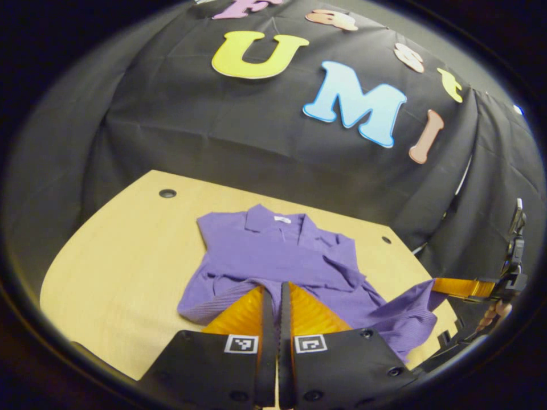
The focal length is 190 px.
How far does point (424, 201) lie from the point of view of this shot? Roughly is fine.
Approximately 736 millimetres

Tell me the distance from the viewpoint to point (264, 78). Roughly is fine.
Approximately 506 millimetres

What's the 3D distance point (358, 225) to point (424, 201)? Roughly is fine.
Approximately 462 millimetres

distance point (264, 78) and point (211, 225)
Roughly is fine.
Approximately 592 millimetres

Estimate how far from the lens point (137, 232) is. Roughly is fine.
Approximately 349 millimetres

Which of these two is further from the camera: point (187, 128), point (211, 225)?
Point (187, 128)

